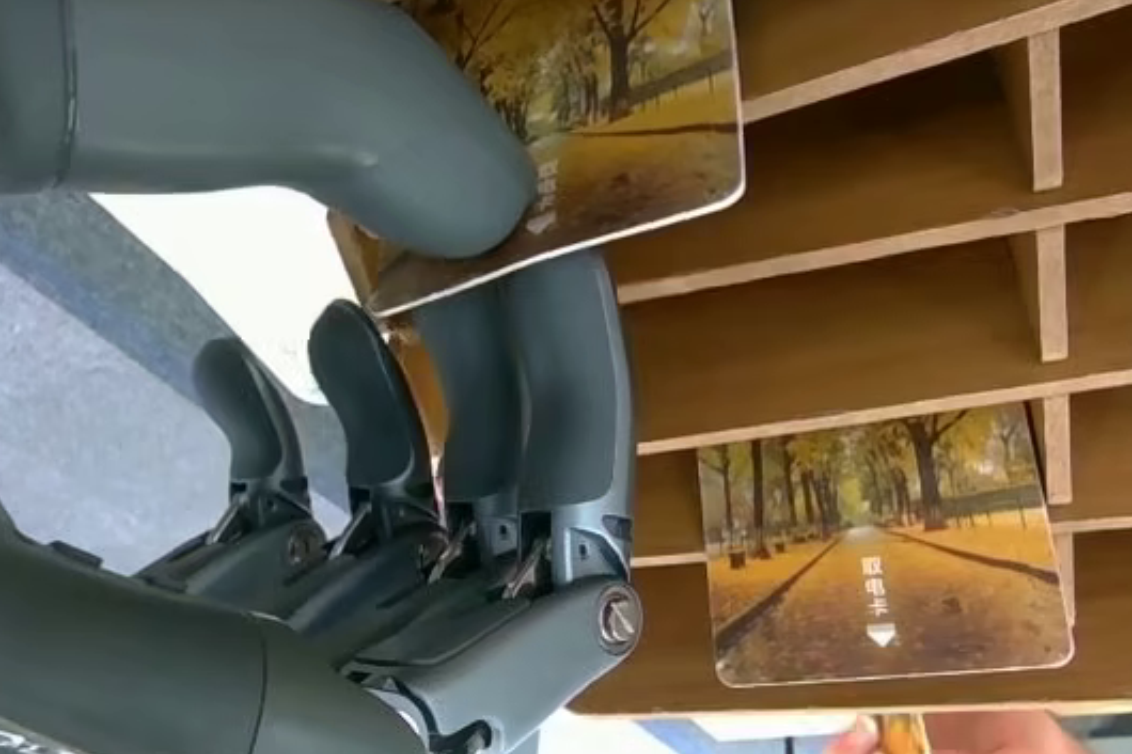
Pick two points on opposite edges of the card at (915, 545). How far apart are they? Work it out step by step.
Real size ≈ 5.2 cm
Opposite edges: (707, 565), (1049, 533)
Apparent size = √((1049 − 707)² + (565 − 533)²) = 343 px
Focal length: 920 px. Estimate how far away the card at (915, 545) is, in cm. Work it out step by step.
Distance from the camera = focal length × real size / apparent size = 920 × 5.2 / 343 = 13.9 cm
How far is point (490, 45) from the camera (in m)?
0.132
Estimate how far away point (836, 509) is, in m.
0.152
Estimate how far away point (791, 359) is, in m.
0.147
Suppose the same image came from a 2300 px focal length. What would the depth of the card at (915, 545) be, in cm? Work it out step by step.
Distance from the camera = focal length × real size / apparent size = 2300 × 5.2 / 343 = 34.9 cm
